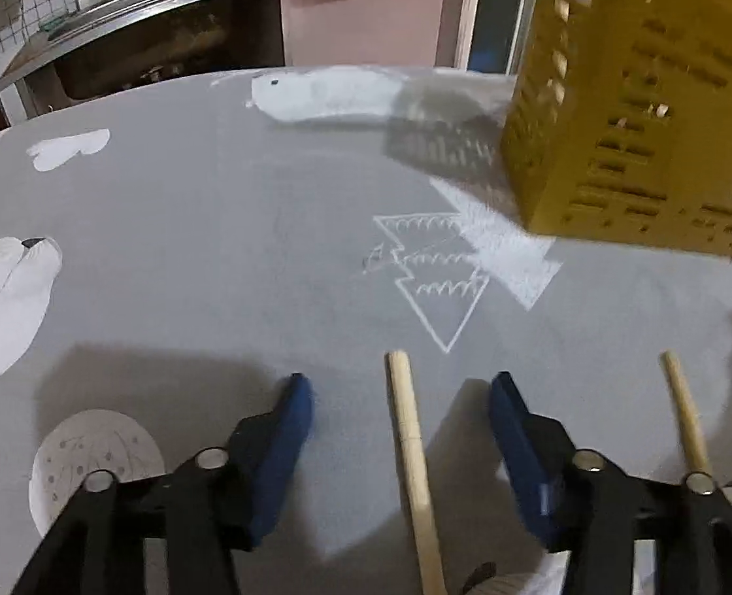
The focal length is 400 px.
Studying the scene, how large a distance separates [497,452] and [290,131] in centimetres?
18.2

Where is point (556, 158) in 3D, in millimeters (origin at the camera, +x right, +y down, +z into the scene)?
(73, -53, 137)

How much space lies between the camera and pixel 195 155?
19.3 cm

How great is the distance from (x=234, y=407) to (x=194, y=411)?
1.4cm

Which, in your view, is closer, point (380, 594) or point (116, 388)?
point (380, 594)

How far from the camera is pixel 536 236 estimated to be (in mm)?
165

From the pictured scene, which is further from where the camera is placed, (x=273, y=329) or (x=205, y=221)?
(x=205, y=221)

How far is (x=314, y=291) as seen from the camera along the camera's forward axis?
5.71 inches

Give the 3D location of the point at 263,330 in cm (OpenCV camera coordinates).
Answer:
(-3.5, 1.1, 13.6)

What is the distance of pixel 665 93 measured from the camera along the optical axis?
10.2cm

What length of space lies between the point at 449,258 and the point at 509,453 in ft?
0.272

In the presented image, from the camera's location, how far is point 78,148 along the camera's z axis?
206 mm

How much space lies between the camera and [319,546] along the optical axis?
96 mm

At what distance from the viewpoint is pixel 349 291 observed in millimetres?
145

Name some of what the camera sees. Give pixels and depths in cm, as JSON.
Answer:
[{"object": "grey tablecloth", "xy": [203, 233], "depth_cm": 16.1}, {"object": "chopstick", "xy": [422, 521], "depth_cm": 10.0}]

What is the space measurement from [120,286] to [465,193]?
0.514ft

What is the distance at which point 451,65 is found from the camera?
1121 millimetres

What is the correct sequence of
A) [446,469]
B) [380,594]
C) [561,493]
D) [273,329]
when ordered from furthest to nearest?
[273,329] → [446,469] → [380,594] → [561,493]
